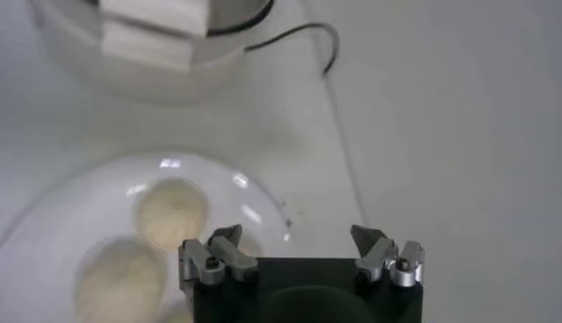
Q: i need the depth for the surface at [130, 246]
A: 325 mm
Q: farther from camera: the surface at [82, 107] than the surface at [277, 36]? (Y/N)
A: N
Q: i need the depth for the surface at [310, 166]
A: 453 mm
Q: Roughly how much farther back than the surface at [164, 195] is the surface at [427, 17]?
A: 78 mm
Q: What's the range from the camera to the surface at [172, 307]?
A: 324 mm
